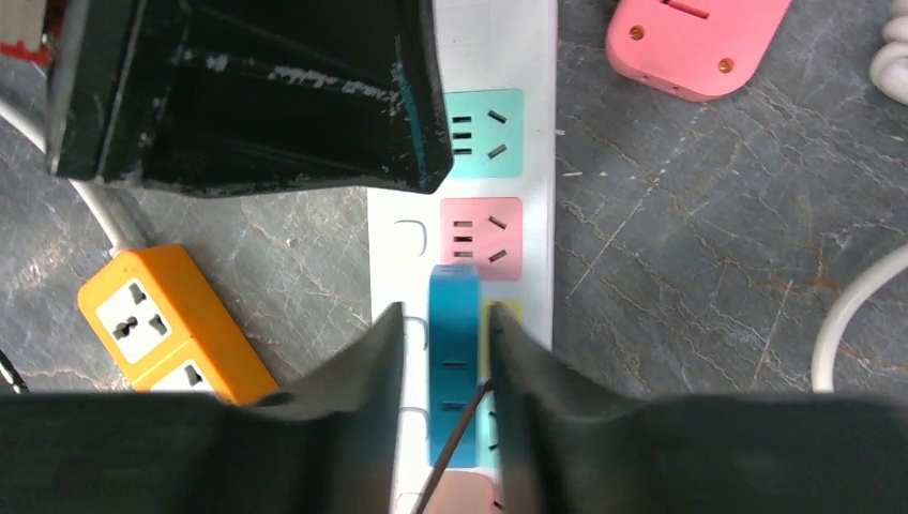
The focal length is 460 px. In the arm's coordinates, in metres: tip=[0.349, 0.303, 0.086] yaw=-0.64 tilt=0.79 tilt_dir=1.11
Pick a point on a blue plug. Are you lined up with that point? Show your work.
Blue plug: pixel (455, 321)
Going straight down, the gripper lands at: (446, 310)
Error right in the image ≈ 0.003 m
Error up in the image ≈ -0.003 m
Image right, in the arm's axes = (cos(yaw), sin(yaw)) = (cos(-0.64), sin(-0.64)) = (0.802, -0.597)
Image up, in the arm's axes = (-sin(yaw), cos(yaw)) = (0.597, 0.802)
Move = error right * image right + error up * image up = 0.003 * (0.802, -0.597) + (-0.003) * (0.597, 0.802) = (0.001, -0.004) m
New position = tip + move = (0.349, 0.303) + (0.001, -0.004) = (0.350, 0.299) m
Length of the move = sqrt(0.001^2 + (-0.004)^2) = 0.004 m
Lined up (within 0.02 m)? 0.004 < 0.02, so yes
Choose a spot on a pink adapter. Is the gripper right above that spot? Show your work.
Pink adapter: pixel (696, 38)
Going straight down, the gripper lands at: (446, 310)
Error right in the image ≈ 0.087 m
Error up in the image ≈ 0.099 m
Image right, in the arm's axes = (cos(yaw), sin(yaw)) = (cos(-0.64), sin(-0.64)) = (0.802, -0.597)
Image up, in the arm's axes = (-sin(yaw), cos(yaw)) = (0.597, 0.802)
Move = error right * image right + error up * image up = 0.087 * (0.802, -0.597) + 0.099 * (0.597, 0.802) = (0.129, 0.027) m
New position = tip + move = (0.349, 0.303) + (0.129, 0.027) = (0.478, 0.330) m
Length of the move = sqrt(0.129^2 + 0.027^2) = 0.132 m
Lined up (within 0.02 m)? 0.132 >= 0.02, so no
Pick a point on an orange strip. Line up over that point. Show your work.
Orange strip: pixel (161, 321)
Going straight down, the gripper lands at: (446, 310)
Error right in the image ≈ -0.159 m
Error up in the image ≈ -0.025 m
Image right, in the arm's axes = (cos(yaw), sin(yaw)) = (cos(-0.64), sin(-0.64)) = (0.802, -0.597)
Image up, in the arm's axes = (-sin(yaw), cos(yaw)) = (0.597, 0.802)
Move = error right * image right + error up * image up = -0.159 * (0.802, -0.597) + (-0.025) * (0.597, 0.802) = (-0.142, 0.075) m
New position = tip + move = (0.349, 0.303) + (-0.142, 0.075) = (0.207, 0.378) m
Length of the move = sqrt((-0.142)^2 + 0.075^2) = 0.161 m
Lined up to begin with (within 0.02 m)? 0.161 >= 0.02, so no
